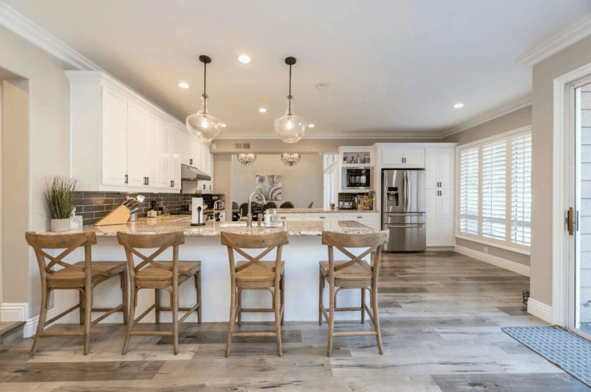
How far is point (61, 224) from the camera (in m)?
2.50
